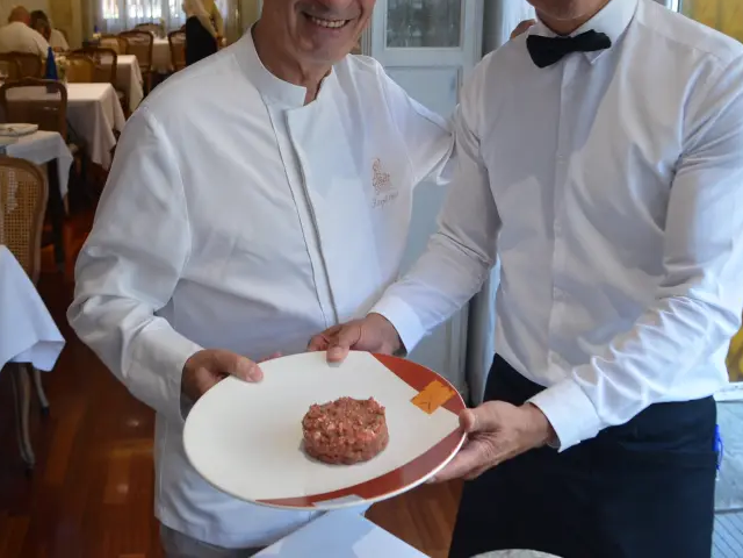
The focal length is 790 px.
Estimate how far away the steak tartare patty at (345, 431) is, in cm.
96.5
